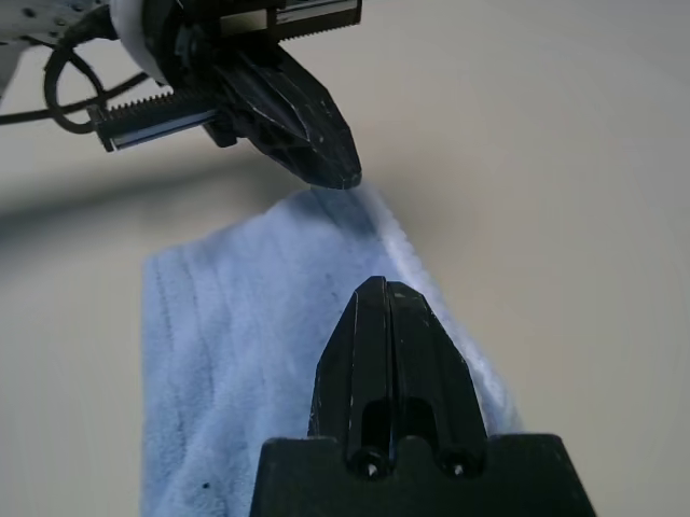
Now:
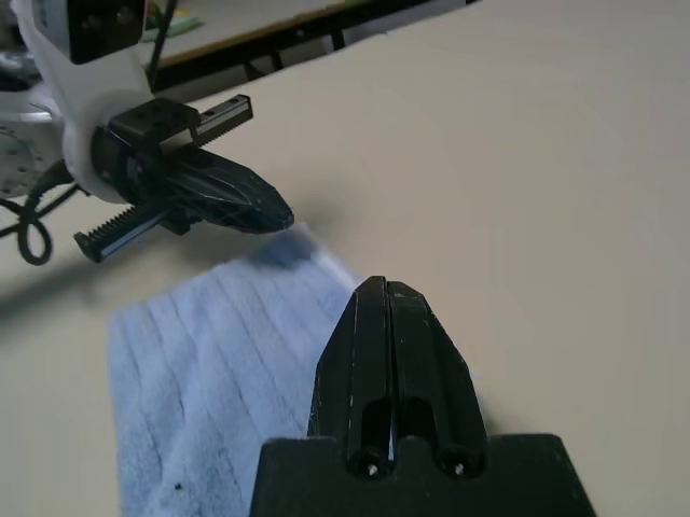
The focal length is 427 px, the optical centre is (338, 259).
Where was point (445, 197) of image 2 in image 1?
[523, 206]
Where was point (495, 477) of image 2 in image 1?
on the gripper
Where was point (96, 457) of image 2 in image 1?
[118, 418]
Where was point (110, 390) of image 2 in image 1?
[137, 345]
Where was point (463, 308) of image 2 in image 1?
[526, 347]
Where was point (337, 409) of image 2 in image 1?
on the gripper
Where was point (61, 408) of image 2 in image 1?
[86, 352]
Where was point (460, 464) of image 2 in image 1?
on the gripper
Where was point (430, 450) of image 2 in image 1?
on the gripper
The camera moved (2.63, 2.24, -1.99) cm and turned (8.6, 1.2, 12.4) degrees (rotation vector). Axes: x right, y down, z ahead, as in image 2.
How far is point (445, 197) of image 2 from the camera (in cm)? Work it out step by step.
Match in image 1: (523, 206)
Lens distortion: small
Without the rotation = (523, 206) rotated by (-8.6, -1.2, -12.4) degrees = (502, 233)
Shift in x = 502 - 445 = 57 px
Pixels from centre = 502 - 338 = 164 px
Depth = (focal length * move right - pixels from centre * move ahead) / shift = (427 * 2.63 - 164 * (-1.99)) / 57 = (1123.01 - (-326.36)) / 57 = 1449.37 / 57 = 25.4 cm
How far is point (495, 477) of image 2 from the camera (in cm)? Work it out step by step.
Match in image 1: it moves with the camera, so can't triangulate
Estimated depth ~ 6.1 cm
